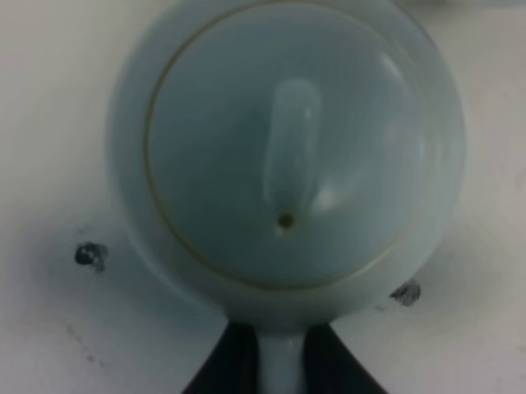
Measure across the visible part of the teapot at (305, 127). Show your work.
Real span ≈ 12.0 cm
Opposite edges: (161, 279), (410, 17)
Span in the image = √((410 - 161)² + (279 - 17)²) = 361 px
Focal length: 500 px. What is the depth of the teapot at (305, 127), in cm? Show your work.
Distance from the camera = focal length · real span / span in the image = 500 · 12.0 / 361 = 16.6 cm
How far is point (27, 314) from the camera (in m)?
0.18
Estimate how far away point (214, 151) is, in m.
0.15
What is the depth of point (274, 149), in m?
0.15
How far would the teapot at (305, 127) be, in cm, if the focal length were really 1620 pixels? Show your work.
Distance from the camera = focal length · real span / span in the image = 1620 · 12.0 / 361 = 53.9 cm
